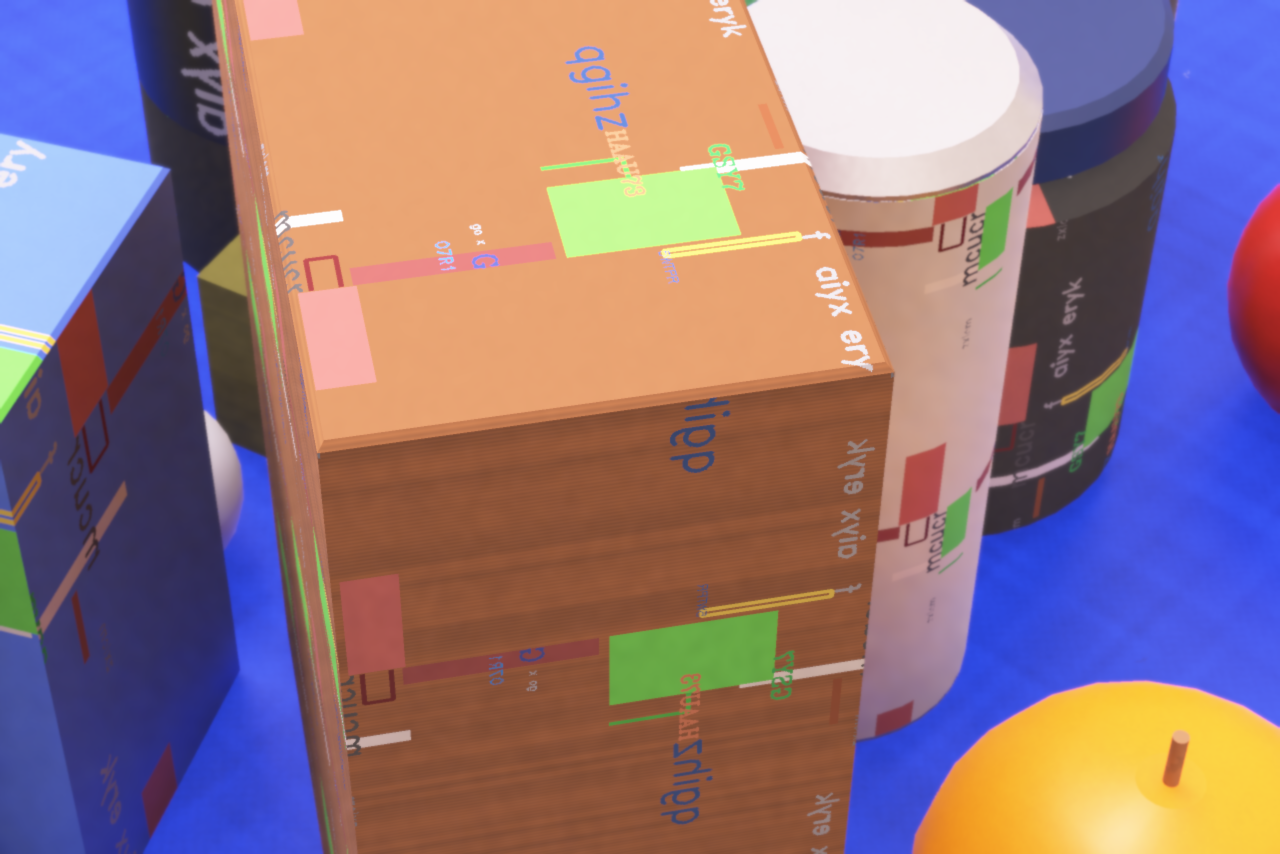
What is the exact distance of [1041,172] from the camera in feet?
1.519

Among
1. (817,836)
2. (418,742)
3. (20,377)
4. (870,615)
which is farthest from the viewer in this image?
(870,615)

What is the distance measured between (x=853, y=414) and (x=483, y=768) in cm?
6.0

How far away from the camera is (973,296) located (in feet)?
1.377

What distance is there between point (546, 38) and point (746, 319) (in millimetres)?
50

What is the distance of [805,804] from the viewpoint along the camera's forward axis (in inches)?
12.31

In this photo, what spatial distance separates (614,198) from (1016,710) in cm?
23.8

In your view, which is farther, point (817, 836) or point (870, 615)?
point (870, 615)

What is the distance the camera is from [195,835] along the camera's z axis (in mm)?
476

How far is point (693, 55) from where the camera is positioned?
0.988 ft

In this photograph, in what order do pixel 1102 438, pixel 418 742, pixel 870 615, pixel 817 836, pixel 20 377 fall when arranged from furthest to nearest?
pixel 1102 438 > pixel 870 615 > pixel 20 377 > pixel 817 836 > pixel 418 742

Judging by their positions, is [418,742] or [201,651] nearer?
[418,742]

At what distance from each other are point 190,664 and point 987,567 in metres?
0.152

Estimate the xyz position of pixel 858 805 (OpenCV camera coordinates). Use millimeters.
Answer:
(38, 66, 482)

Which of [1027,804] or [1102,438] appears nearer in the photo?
[1027,804]

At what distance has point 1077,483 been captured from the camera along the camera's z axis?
0.524 meters

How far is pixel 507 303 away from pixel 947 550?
203mm

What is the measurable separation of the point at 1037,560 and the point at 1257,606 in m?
0.042

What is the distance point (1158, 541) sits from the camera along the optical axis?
529mm

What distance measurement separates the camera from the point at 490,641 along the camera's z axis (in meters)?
0.282

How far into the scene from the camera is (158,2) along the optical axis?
0.533m

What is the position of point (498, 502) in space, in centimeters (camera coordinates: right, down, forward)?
(-1.4, 0.7, 26.8)

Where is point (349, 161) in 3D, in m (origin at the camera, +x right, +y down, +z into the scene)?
(-0.030, -0.028, 0.287)
